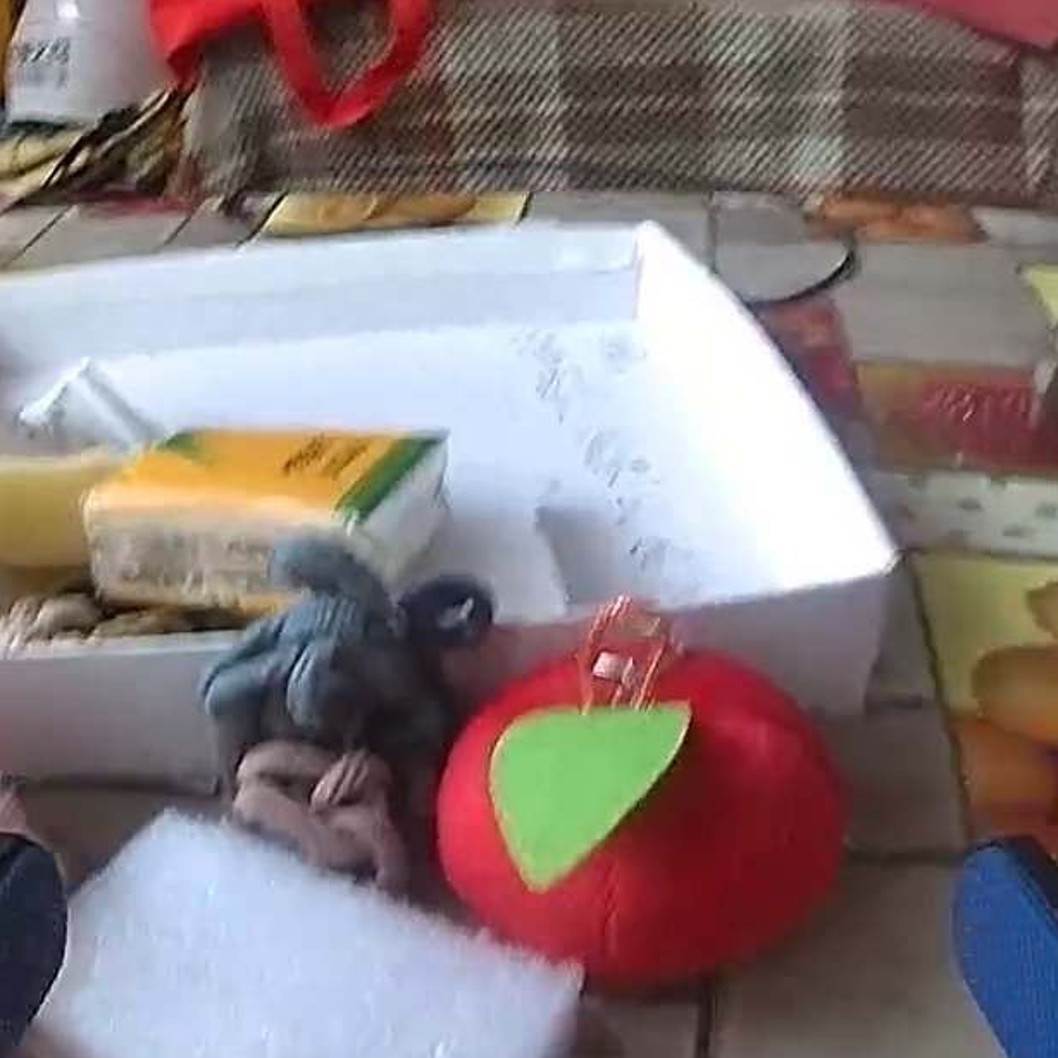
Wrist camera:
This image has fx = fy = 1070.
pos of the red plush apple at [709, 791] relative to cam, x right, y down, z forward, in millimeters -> 31, 40, 157
